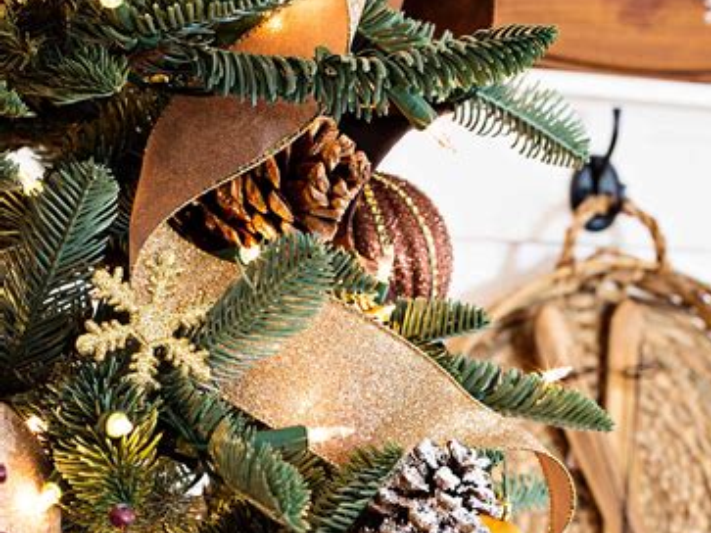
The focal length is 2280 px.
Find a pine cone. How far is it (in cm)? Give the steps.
Location: (283, 193)
Opposite edges: (185, 236), (365, 155)
Apparent size = √((365 - 185)² + (236 - 155)²) = 197 px
Real size ≈ 8.5 cm
Distance = focal length × real size / apparent size = 2280 × 8.5 / 197 = 98.4 cm
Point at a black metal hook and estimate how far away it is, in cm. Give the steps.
Location: (600, 181)
Opposite edges: (592, 232), (616, 106)
Apparent size = √((616 - 592)² + (232 - 106)²) = 128 px
Real size ≈ 11.8 cm
Distance = focal length × real size / apparent size = 2280 × 11.8 / 128 = 210.2 cm
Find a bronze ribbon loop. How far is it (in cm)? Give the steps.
Location: (353, 381)
Opposite edges: (138, 271), (572, 494)
Apparent size = √((572 - 138)² + (494 - 271)²) = 488 px
Real size ≈ 20.2 cm
Distance = focal length × real size / apparent size = 2280 × 20.2 / 488 = 94.4 cm
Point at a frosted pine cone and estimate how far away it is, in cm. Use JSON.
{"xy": [435, 510], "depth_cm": 92.5}
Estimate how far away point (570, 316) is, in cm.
211.2
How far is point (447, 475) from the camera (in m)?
0.938
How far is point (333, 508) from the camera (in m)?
0.905
